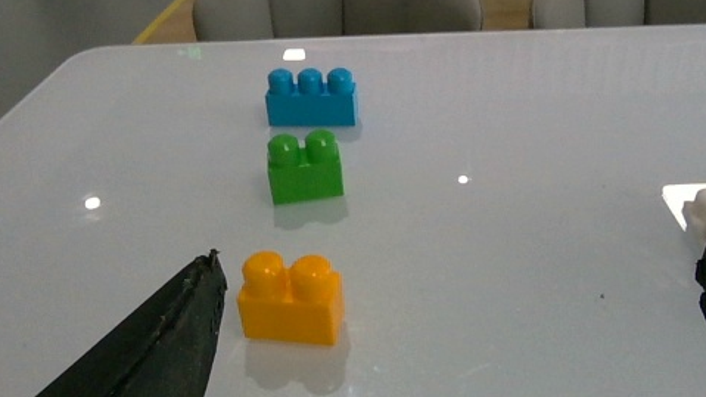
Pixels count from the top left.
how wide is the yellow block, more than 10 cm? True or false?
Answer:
False.
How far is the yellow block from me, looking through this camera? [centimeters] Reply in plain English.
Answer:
Its depth is about 38.1 cm.
